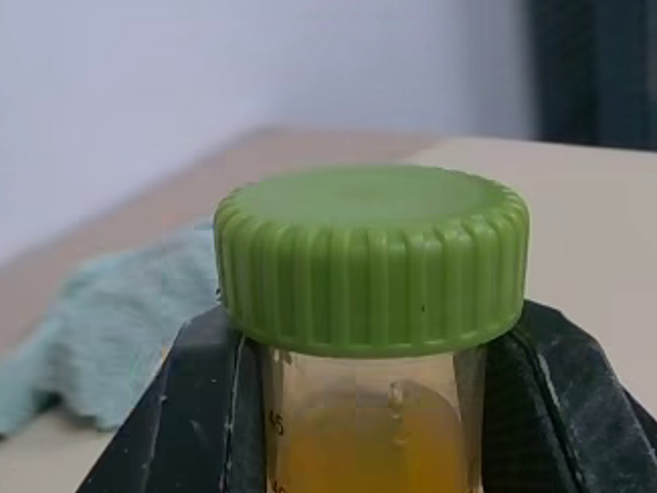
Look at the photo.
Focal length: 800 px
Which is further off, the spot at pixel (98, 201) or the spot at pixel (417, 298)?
the spot at pixel (98, 201)
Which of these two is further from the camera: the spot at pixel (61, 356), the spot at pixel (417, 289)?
the spot at pixel (61, 356)
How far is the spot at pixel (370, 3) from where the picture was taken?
around 33.8 in
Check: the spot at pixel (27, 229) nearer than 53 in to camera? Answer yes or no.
yes
